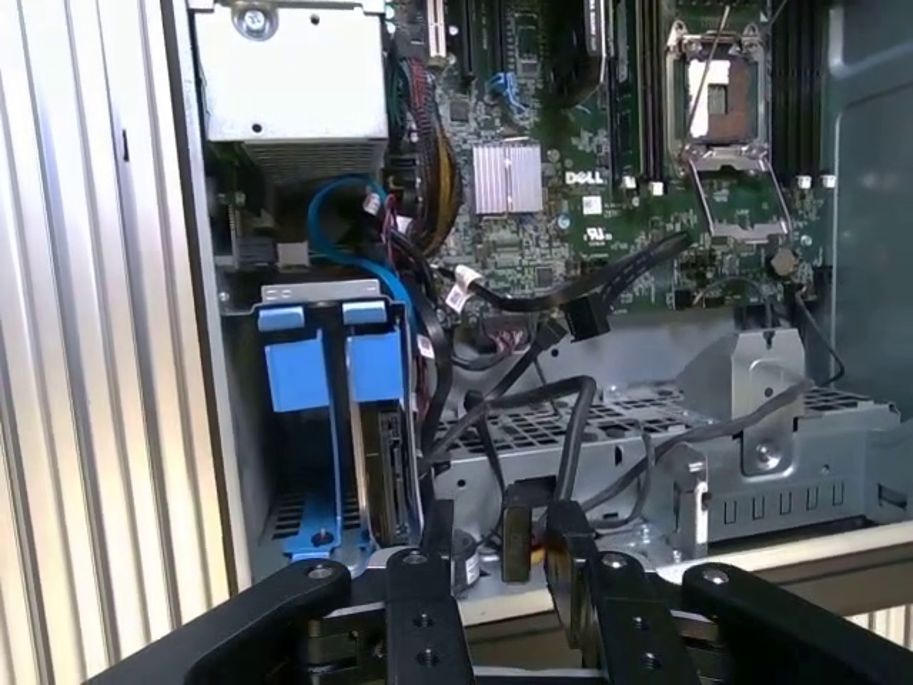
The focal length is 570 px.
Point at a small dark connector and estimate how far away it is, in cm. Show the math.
Pixel: (585, 313)
Edge pixels: (568, 325), (606, 309)
Size in pixels = sqrt((606 - 568)^2 + (325 - 309)^2) = 41 px
Physical size: about 1.4 cm
Depth = focal length * physical size / size in pixels = 570 * 1.4 / 41 = 19.5 cm
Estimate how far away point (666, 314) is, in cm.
40.4
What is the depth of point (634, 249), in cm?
38.2
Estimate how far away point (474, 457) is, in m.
0.294
